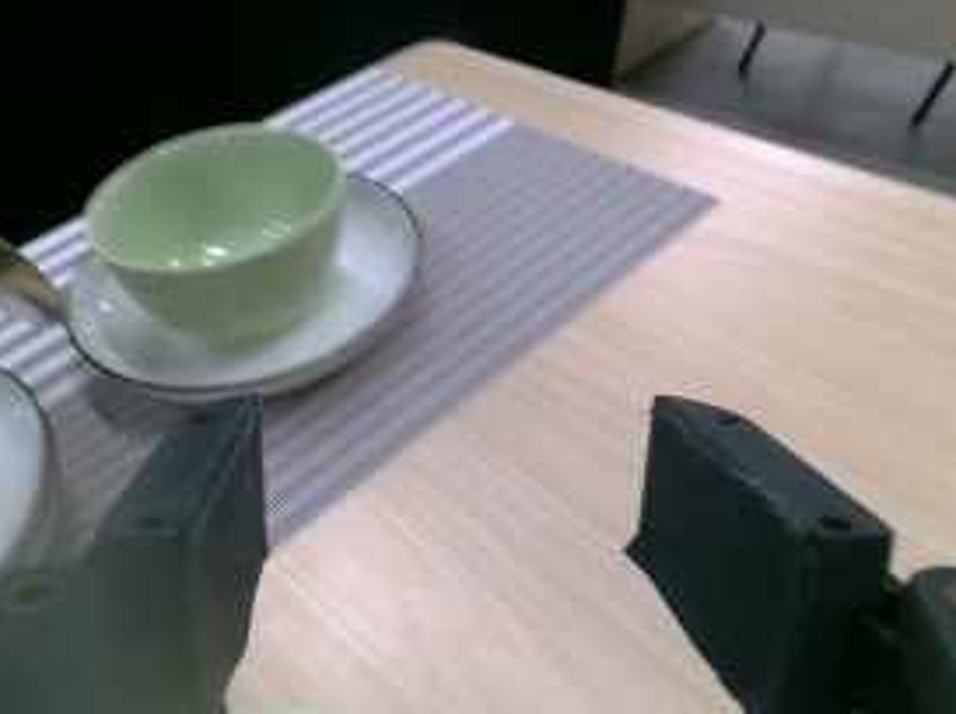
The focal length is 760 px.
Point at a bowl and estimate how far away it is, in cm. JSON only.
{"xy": [215, 211], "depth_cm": 40.6}
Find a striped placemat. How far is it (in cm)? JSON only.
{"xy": [541, 218], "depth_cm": 42.7}
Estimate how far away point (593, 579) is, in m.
0.274
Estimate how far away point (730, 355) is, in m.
0.339
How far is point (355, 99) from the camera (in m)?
0.560
